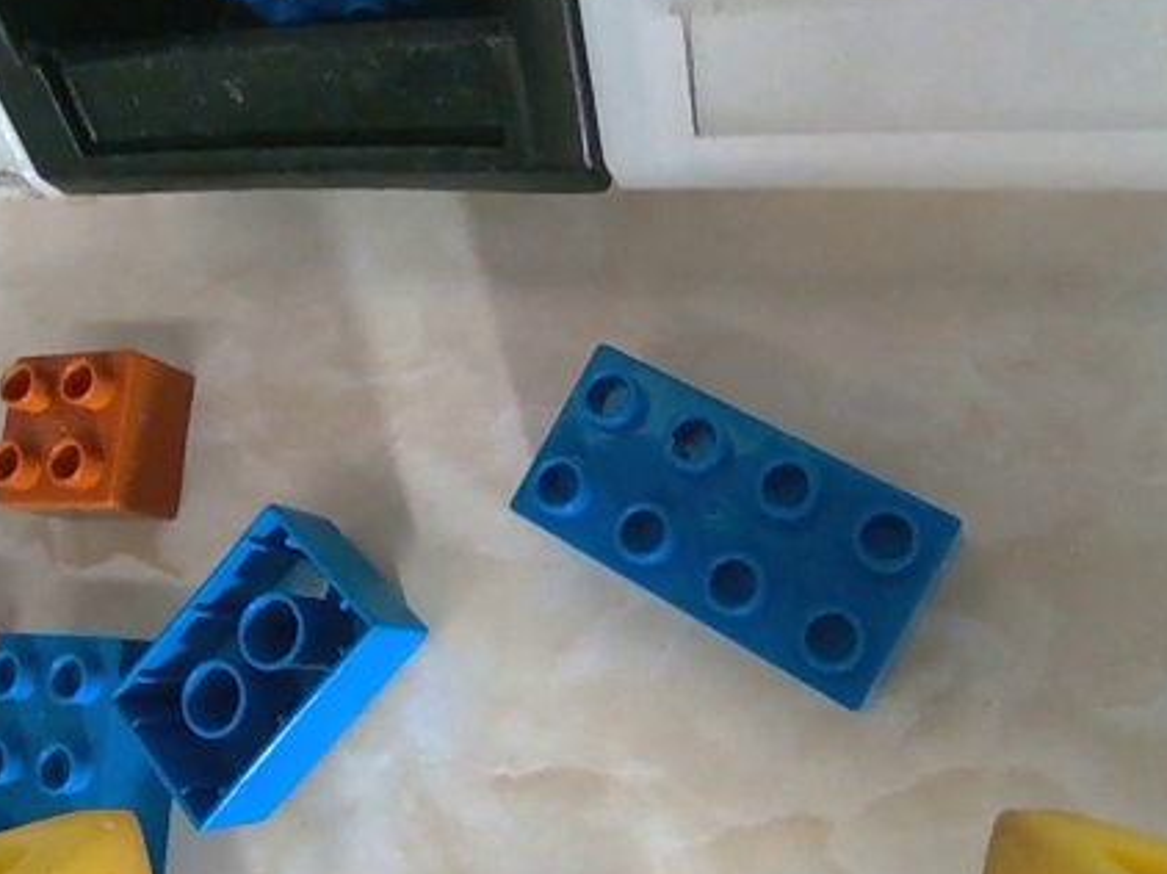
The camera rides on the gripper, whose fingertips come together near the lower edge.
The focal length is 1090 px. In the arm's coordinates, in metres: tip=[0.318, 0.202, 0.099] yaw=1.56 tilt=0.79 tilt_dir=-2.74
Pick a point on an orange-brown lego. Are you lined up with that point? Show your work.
Orange-brown lego: at (92, 443)
Going straight down, the gripper lands at: (773, 809)
Error right in the image ~ -0.126 m
Error up in the image ~ 0.068 m
Image right, in the arm's axes = (cos(yaw), sin(yaw)) = (cos(1.56), sin(1.56)) = (0.011, 1.000)
Image up, in the arm's axes = (-sin(yaw), cos(yaw)) = (-1.000, 0.011)
Move = error right * image right + error up * image up = -0.126 * (0.011, 1.000) + 0.068 * (-1.000, 0.011) = (-0.069, -0.125) m
Goal = tip + move = (0.318, 0.202) + (-0.069, -0.125) = (0.249, 0.077) m
Length of the move = sqrt((-0.069)**2 + (-0.125)**2) = 0.143 m
Lined up (within 0.02 m)? 0.143 >= 0.02, so no
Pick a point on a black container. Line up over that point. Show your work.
Black container: at (139, 84)
Going straight down, the gripper lands at: (773, 809)
Error right in the image ~ -0.101 m
Error up in the image ~ 0.128 m
Image right, in the arm's axes = (cos(yaw), sin(yaw)) = (cos(1.56), sin(1.56)) = (0.011, 1.000)
Image up, in the arm's axes = (-sin(yaw), cos(yaw)) = (-1.000, 0.011)
Move = error right * image right + error up * image up = -0.101 * (0.011, 1.000) + 0.128 * (-1.000, 0.011) = (-0.129, -0.100) m
Goal = tip + move = (0.318, 0.202) + (-0.129, -0.100) = (0.189, 0.102) m
Length of the move = sqrt((-0.129)**2 + (-0.100)**2) = 0.163 m
Lined up already (within 0.02 m)? 0.163 >= 0.02, so no
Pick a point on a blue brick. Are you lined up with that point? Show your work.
Blue brick: at (778, 543)
Going straight down, the gripper lands at: (773, 809)
Error right in the image ~ 0.007 m
Error up in the image ~ 0.039 m
Image right, in the arm's axes = (cos(yaw), sin(yaw)) = (cos(1.56), sin(1.56)) = (0.011, 1.000)
Image up, in the arm's axes = (-sin(yaw), cos(yaw)) = (-1.000, 0.011)
Move = error right * image right + error up * image up = 0.007 * (0.011, 1.000) + 0.039 * (-1.000, 0.011) = (-0.039, 0.007) m
Goal = tip + move = (0.318, 0.202) + (-0.039, 0.007) = (0.279, 0.209) m
Length of the move = sqrt((-0.039)**2 + 0.007**2) = 0.040 m
Lined up (within 0.02 m)? 0.040 >= 0.02, so no
